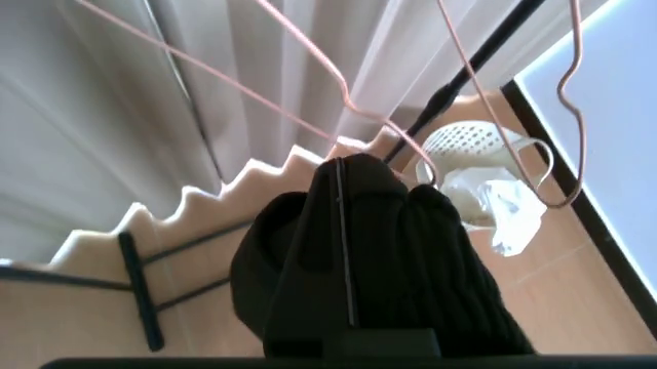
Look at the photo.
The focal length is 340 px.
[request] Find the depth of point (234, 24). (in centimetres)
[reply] Approx. 61.6 centimetres.
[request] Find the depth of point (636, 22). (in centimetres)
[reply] Approx. 111.3 centimetres.
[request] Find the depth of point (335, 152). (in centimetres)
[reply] Approx. 140.4 centimetres.
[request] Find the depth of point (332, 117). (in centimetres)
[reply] Approx. 107.3 centimetres.
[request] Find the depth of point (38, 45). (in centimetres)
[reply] Approx. 47.3 centimetres.
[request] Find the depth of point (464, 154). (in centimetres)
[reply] Approx. 134.8 centimetres.
